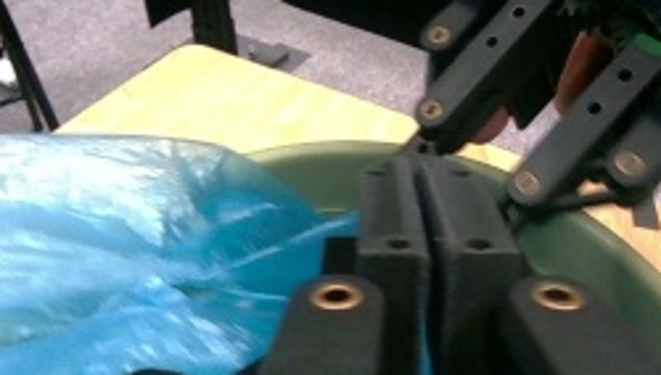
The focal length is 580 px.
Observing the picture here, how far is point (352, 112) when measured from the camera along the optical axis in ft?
1.872

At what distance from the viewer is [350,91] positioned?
1602mm

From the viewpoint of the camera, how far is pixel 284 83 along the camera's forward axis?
1.986ft

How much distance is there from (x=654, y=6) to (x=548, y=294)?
0.094m

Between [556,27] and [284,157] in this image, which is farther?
[284,157]

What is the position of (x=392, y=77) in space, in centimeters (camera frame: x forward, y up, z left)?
(165.1, 31.6, -18.1)

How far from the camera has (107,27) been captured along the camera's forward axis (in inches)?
73.15

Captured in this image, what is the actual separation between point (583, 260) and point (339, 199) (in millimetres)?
98

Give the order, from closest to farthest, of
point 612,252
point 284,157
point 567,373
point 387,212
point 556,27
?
point 567,373 < point 387,212 < point 556,27 < point 612,252 < point 284,157

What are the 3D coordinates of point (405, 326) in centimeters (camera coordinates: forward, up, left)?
(8.0, -1.9, -1.1)

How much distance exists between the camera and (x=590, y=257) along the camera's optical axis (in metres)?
0.206

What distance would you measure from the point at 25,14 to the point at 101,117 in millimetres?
1629

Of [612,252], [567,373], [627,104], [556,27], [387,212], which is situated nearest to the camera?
[567,373]

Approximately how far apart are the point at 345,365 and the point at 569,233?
17.2 centimetres

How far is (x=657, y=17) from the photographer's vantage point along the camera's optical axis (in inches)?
5.18

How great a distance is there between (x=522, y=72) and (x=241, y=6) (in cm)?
187.3

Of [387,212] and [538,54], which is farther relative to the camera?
[538,54]

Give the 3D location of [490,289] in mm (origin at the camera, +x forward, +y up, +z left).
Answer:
(78, -14, -22)

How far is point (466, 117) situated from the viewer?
0.540ft

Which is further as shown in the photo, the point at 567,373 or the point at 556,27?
the point at 556,27

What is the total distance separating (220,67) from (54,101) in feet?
3.762

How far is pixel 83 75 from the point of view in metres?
1.669

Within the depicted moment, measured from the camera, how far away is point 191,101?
0.580m
